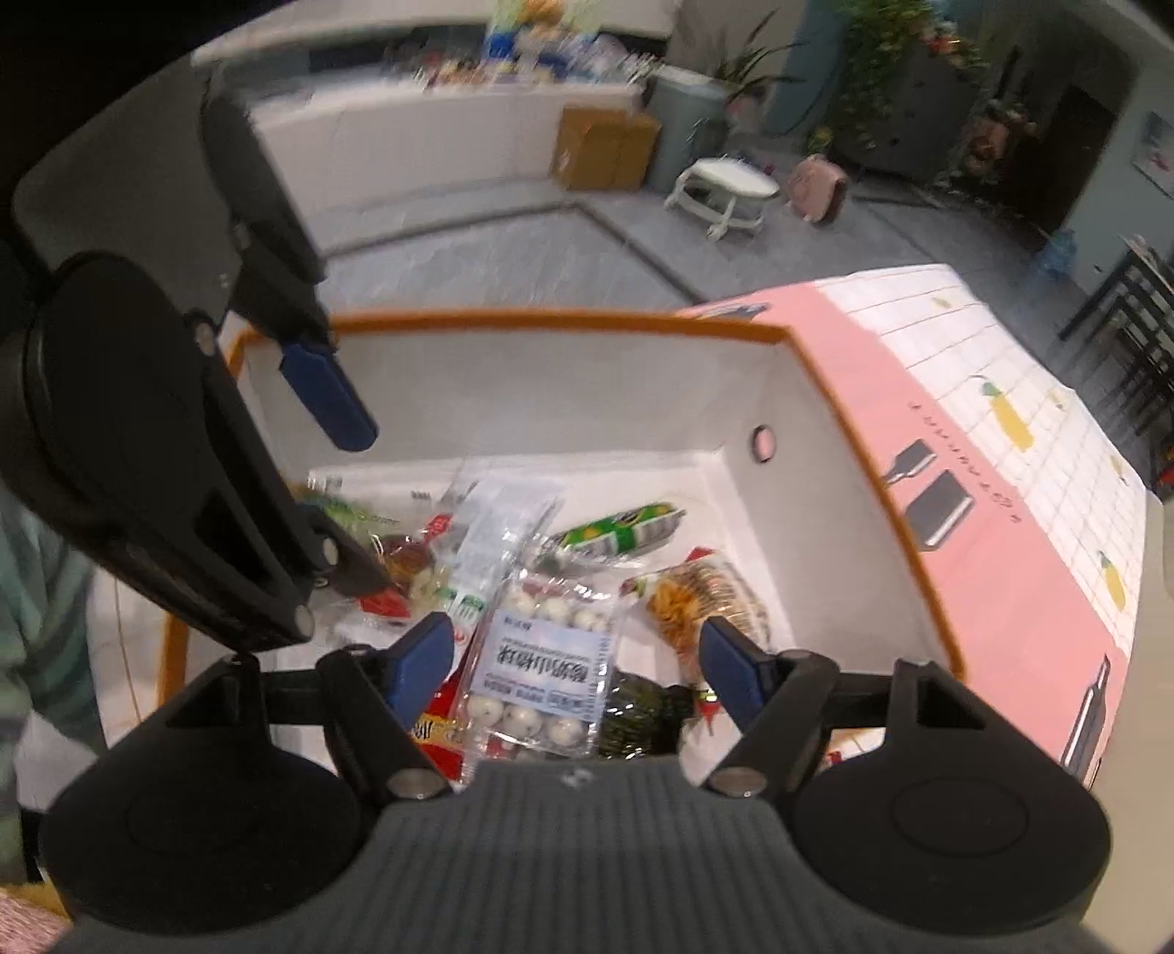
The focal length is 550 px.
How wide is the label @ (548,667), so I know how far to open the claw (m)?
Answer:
around 0.05 metres
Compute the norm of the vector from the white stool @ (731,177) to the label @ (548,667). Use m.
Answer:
around 1.55 metres
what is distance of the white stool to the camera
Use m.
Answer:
around 1.34 metres
